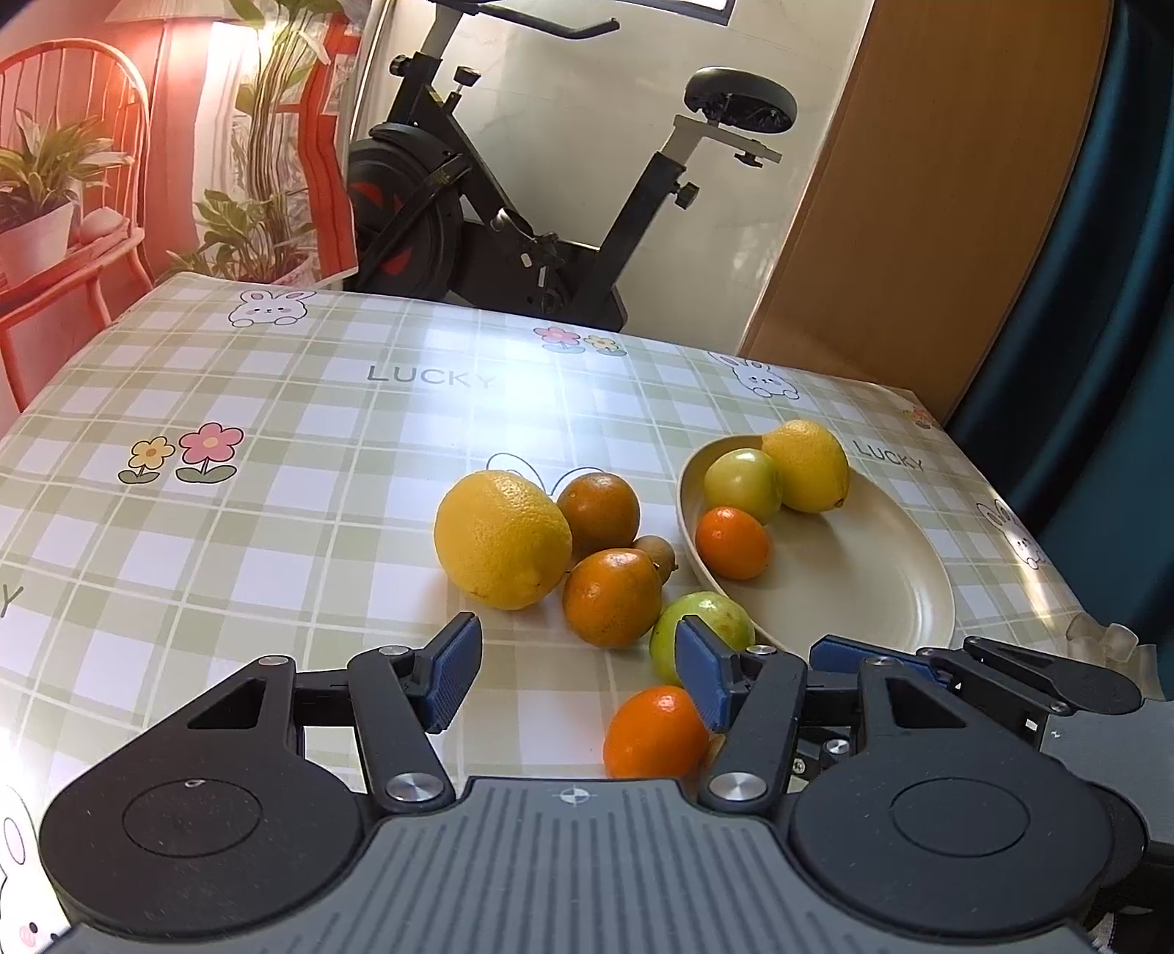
Question: Which is the more distant of the plate and the green checked cloth?
Answer: the plate

Question: Do you know how wide the lemon at 499,534 is?
Answer: 5.9 cm

Question: How far apart are the lemon at 499,534 and the green checked cloth at 226,485 in real space, point to point?
Answer: 16.1 cm

